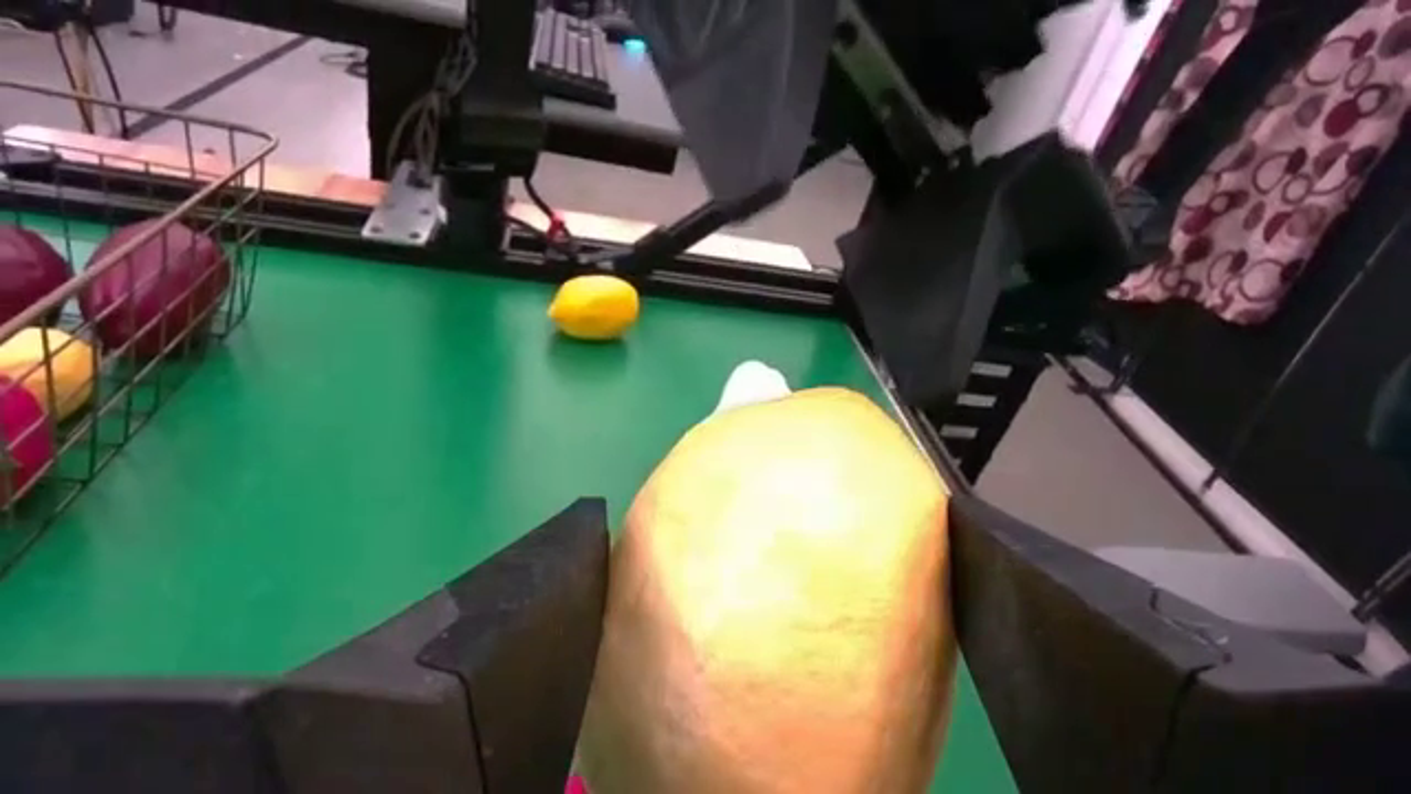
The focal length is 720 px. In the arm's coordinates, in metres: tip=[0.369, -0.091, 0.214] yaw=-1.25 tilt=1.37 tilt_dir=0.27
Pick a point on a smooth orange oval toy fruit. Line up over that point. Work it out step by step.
Smooth orange oval toy fruit: at (777, 673)
Where the gripper would land: (777, 528)
Gap right in the picture ≈ -0.002 m
Gap up in the picture ≈ -0.027 m
Picture right, in the arm's axes = (cos(yaw), sin(yaw)) = (cos(-1.25), sin(-1.25)) = (0.315, -0.949)
Picture up, in the arm's axes = (-sin(yaw), cos(yaw)) = (0.949, 0.315)
Move = gap right × picture right + gap up × picture up = -0.002 × (0.315, -0.949) + (-0.027) × (0.949, 0.315) = (-0.026, -0.007) m
Target = tip + move = (0.369, -0.091) + (-0.026, -0.007) = (0.343, -0.098) m
Length of the move = √((-0.026)² + (-0.007)²) = 0.027 m
Lined up already (within 0.02 m)? 0.027 ≥ 0.02, so no
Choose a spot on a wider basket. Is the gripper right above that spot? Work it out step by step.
Wider basket: at (148, 301)
Where the gripper would land: (777, 528)
Gap right in the picture ≈ -0.292 m
Gap up in the picture ≈ 0.278 m
Picture right, in the arm's axes = (cos(yaw), sin(yaw)) = (cos(-1.25), sin(-1.25)) = (0.315, -0.949)
Picture up, in the arm's axes = (-sin(yaw), cos(yaw)) = (0.949, 0.315)
Move = gap right × picture right + gap up × picture up = -0.292 × (0.315, -0.949) + 0.278 × (0.949, 0.315) = (0.172, 0.365) m
Target = tip + move = (0.369, -0.091) + (0.172, 0.365) = (0.541, 0.274) m
Length of the move = √(0.172² + 0.365²) = 0.403 m
Lined up (within 0.02 m)? 0.403 ≥ 0.02, so no
